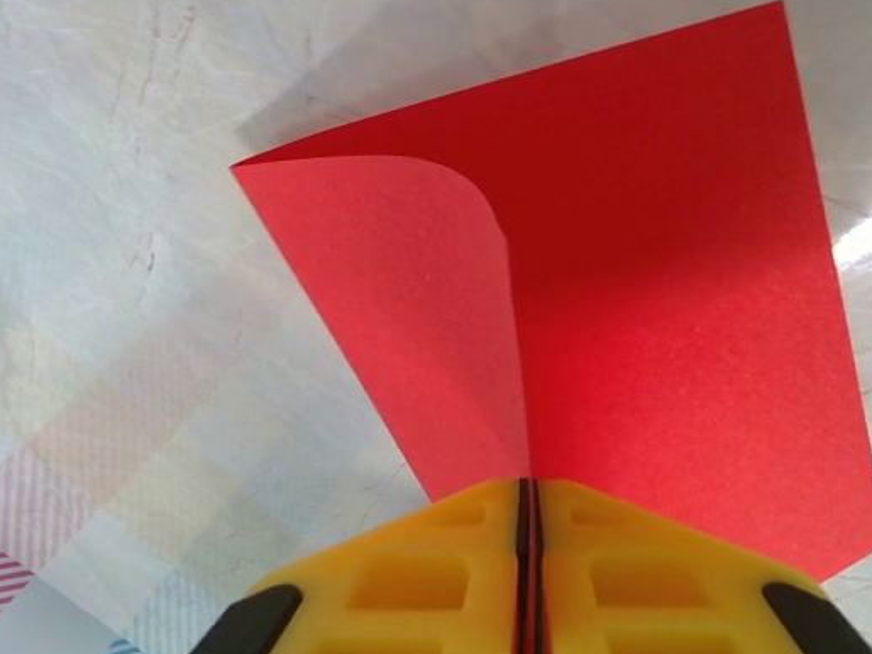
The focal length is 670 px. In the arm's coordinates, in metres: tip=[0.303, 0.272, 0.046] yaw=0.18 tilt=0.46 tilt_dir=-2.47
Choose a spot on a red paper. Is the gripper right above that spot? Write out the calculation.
Red paper: pixel (625, 192)
Where the gripper would land: (588, 384)
Gap right in the picture ≈ 0.002 m
Gap up in the picture ≈ 0.035 m
Picture right, in the arm's axes = (cos(yaw), sin(yaw)) = (cos(0.18), sin(0.18)) = (0.984, 0.179)
Picture up, in the arm's axes = (-sin(yaw), cos(yaw)) = (-0.179, 0.984)
Move = gap right × picture right + gap up × picture up = 0.002 × (0.984, 0.179) + 0.035 × (-0.179, 0.984) = (-0.004, 0.035) m
Goal = tip + move = (0.303, 0.272) + (-0.004, 0.035) = (0.299, 0.307) m
Distance to move = √((-0.004)² + 0.035²) = 0.035 m
Lined up (within 0.02 m)? 0.035 ≥ 0.02, so no
